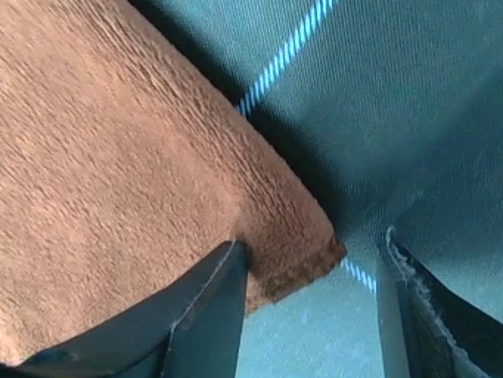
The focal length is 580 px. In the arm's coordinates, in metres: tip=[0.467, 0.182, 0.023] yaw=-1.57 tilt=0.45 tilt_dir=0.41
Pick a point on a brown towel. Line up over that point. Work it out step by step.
Brown towel: pixel (46, 164)
Spot straight below the gripper: (308, 252)
Gap right in the picture ≈ -0.076 m
Gap up in the picture ≈ 0.014 m
Picture right, in the arm's axes = (cos(yaw), sin(yaw)) = (cos(-1.57), sin(-1.57)) = (0.001, -1.000)
Picture up, in the arm's axes = (-sin(yaw), cos(yaw)) = (1.000, 0.001)
Move = gap right × picture right + gap up × picture up = -0.076 × (0.001, -1.000) + 0.014 × (1.000, 0.001) = (0.014, 0.076) m
Goal = tip + move = (0.467, 0.182) + (0.014, 0.076) = (0.481, 0.258) m
Length of the move = √(0.014² + 0.076²) = 0.077 m
Lined up before the move (within 0.02 m)? 0.077 ≥ 0.02, so no
